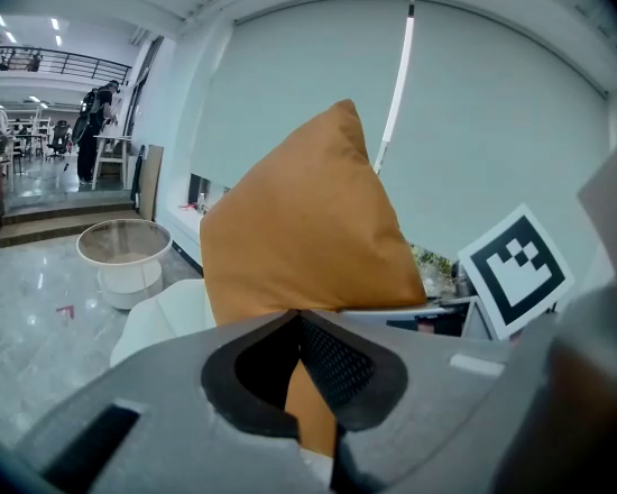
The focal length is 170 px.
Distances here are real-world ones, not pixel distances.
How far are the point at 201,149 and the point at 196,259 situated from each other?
1.063 m

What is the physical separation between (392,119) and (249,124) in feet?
3.223

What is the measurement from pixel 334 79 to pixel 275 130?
50.8 cm

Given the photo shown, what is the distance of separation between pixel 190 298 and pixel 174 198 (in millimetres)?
1348

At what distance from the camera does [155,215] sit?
1.613m

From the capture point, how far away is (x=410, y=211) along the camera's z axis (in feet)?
2.589

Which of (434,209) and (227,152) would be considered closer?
(434,209)

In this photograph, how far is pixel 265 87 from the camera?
0.911 m

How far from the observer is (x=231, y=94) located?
103.7 centimetres

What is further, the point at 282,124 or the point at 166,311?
the point at 282,124

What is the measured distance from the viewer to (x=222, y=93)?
1073mm

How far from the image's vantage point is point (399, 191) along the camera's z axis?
78.6 centimetres

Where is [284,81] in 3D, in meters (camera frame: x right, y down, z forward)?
(-0.154, -1.141, 0.850)

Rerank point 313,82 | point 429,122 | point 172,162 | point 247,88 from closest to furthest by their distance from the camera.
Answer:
1. point 429,122
2. point 313,82
3. point 247,88
4. point 172,162

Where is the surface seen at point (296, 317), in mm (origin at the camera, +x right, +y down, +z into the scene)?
(-7, 44, 103)

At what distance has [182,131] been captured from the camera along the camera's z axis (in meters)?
1.190

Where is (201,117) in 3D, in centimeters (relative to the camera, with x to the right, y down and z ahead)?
(-108.2, -129.7, 123.5)

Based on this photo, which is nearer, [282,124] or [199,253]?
[282,124]

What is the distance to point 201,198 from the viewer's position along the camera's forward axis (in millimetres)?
1488

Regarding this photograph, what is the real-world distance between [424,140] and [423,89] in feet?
1.018

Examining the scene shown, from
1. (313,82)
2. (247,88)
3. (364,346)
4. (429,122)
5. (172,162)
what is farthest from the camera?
(172,162)

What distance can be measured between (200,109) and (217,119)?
0.368 metres

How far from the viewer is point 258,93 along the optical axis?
3.094 feet
